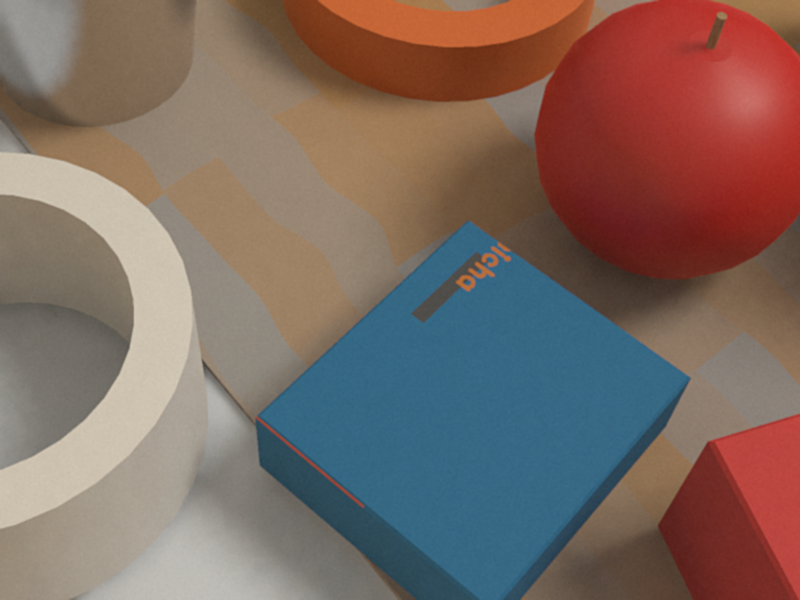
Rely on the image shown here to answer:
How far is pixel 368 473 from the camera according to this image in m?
0.279

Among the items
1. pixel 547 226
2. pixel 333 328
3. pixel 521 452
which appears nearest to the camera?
pixel 521 452

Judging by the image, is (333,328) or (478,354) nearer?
(478,354)

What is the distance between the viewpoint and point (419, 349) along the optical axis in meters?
0.299

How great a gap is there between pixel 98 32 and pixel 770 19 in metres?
0.226

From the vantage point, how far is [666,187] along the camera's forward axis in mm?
298

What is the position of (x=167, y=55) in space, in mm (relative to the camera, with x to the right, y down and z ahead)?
(-69, -73, 358)

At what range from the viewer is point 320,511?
298 millimetres

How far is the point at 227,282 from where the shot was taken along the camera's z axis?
1.114 feet

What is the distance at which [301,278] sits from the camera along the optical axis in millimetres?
342

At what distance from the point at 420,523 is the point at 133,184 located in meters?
0.146

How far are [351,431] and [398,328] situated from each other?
3.1 cm

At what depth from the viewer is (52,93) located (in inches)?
13.92

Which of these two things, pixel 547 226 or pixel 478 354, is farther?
pixel 547 226

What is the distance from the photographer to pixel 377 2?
0.371 meters

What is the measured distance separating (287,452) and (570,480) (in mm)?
67

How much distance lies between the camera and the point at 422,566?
273 mm

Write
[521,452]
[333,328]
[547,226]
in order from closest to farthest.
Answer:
[521,452] < [333,328] < [547,226]

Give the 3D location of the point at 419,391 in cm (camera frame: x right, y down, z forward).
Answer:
(0.5, 2.2, 29.2)

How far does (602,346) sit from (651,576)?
5.8 cm

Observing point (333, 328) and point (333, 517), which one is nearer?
point (333, 517)

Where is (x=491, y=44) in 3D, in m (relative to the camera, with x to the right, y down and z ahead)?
(0.028, -0.077, 0.364)

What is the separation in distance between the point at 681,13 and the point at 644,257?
0.208 feet
